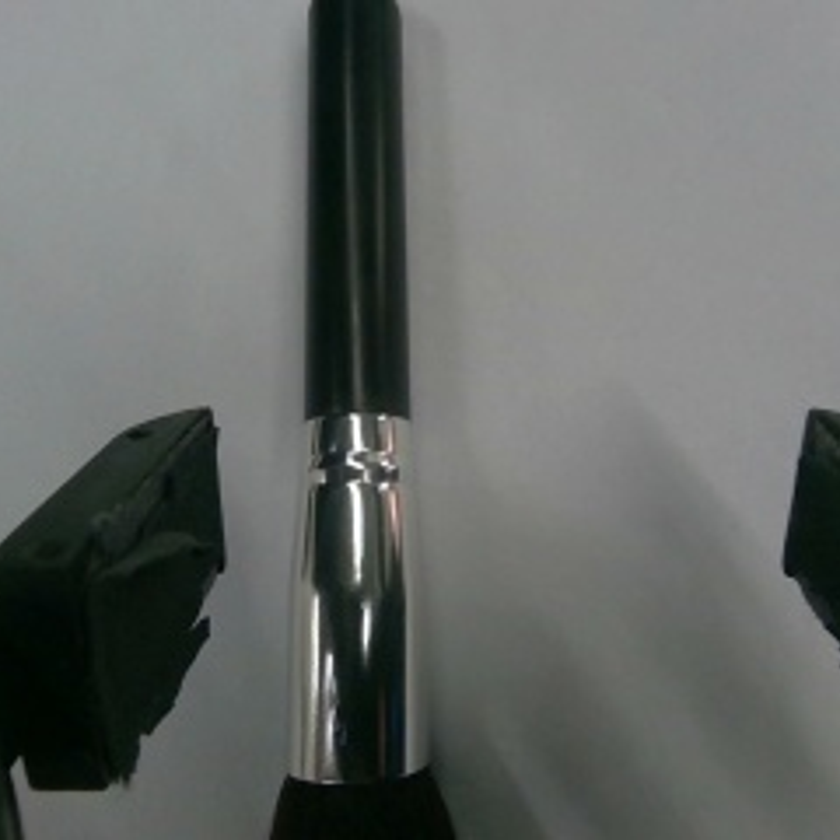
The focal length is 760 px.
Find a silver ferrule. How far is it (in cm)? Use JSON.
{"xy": [358, 743], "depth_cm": 10.3}
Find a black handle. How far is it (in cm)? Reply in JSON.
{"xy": [355, 250], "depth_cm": 12.1}
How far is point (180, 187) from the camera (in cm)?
14.1
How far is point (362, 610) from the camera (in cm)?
10.8
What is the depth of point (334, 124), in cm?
12.5
